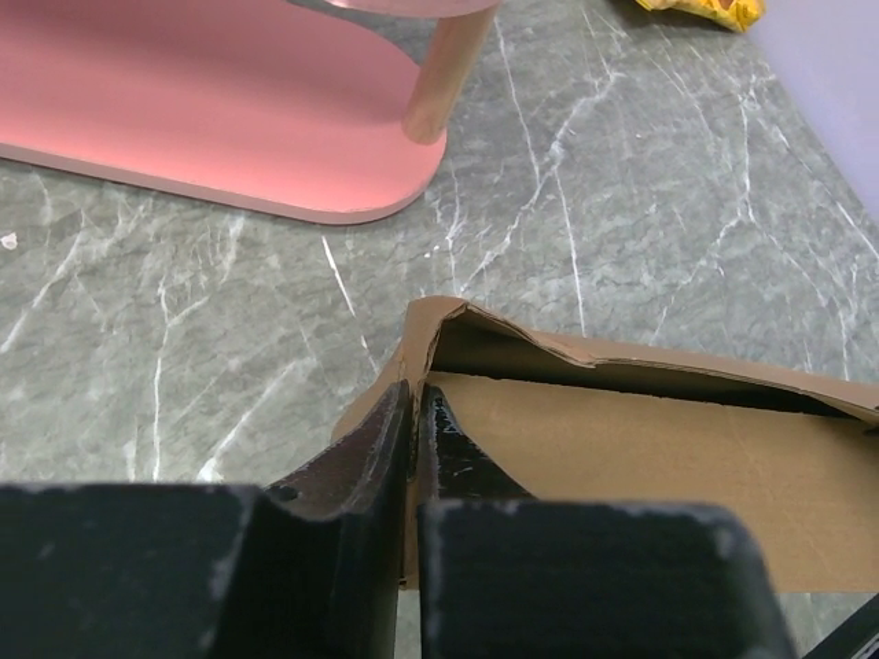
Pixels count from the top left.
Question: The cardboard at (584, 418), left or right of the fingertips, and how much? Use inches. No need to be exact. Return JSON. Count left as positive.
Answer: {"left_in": -2}

